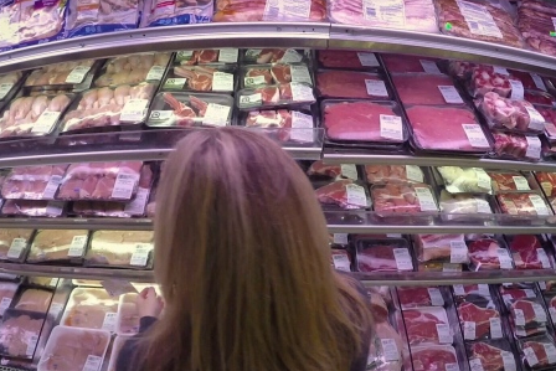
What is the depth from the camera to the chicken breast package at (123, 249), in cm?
216.6
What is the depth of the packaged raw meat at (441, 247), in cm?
217.4
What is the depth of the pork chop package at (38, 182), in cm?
218.9
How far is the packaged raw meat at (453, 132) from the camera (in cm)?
191.9
